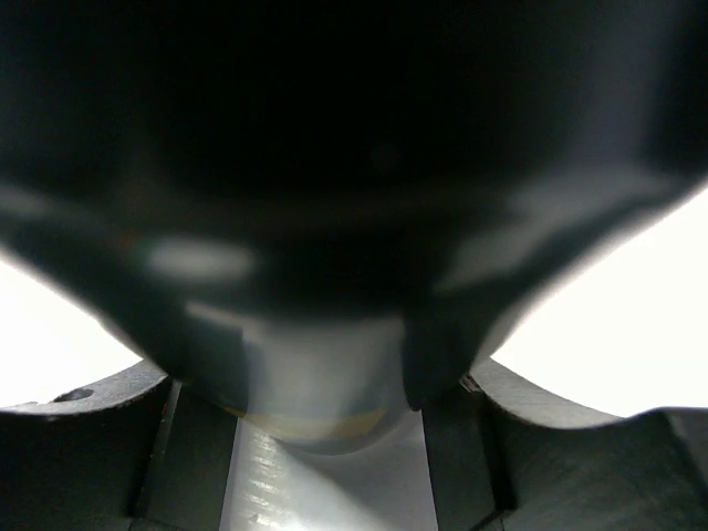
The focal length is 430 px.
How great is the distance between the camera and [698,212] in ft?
0.604

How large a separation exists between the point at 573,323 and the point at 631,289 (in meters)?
0.030

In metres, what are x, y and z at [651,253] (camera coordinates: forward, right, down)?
(0.173, 0.121, -0.006)

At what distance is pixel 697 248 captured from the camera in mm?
177

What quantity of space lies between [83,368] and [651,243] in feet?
0.721

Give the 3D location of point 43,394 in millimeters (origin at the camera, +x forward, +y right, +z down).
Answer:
(141, -101, 41)

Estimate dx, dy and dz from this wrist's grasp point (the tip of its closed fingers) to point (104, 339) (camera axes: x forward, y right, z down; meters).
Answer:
(0.001, -0.081, 0.007)

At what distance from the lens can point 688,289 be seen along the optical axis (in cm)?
16.8

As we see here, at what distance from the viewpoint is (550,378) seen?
149mm

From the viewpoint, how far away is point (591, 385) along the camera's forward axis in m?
0.149

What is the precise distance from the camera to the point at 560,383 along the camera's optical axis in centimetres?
14.8

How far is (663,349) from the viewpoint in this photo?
15.6cm

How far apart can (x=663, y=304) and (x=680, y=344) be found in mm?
16

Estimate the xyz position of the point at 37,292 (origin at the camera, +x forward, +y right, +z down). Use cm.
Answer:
(15.7, -11.5, 0.9)

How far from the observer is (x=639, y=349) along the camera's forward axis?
15.6cm

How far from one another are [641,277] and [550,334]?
0.048 metres

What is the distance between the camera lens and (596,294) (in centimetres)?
16.4

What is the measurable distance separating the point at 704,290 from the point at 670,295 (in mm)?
15
